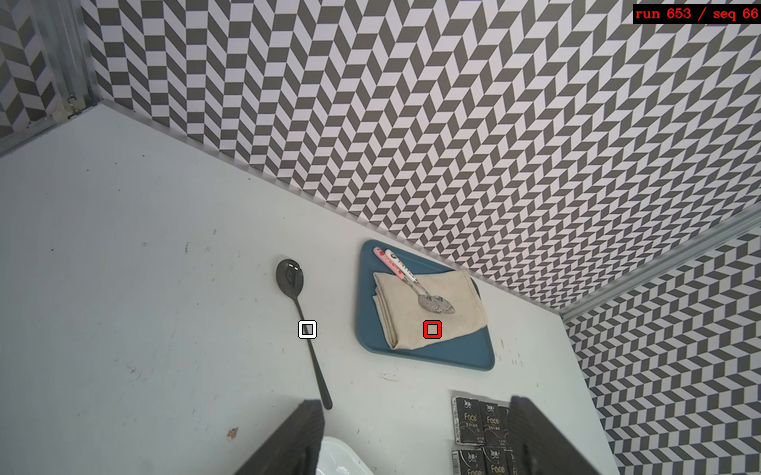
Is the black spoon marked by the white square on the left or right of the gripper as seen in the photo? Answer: Left.
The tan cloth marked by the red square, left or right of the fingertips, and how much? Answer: Right 64 mm.
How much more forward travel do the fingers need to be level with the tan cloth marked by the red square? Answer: 316 mm.
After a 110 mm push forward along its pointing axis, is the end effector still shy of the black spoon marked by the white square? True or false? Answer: True.
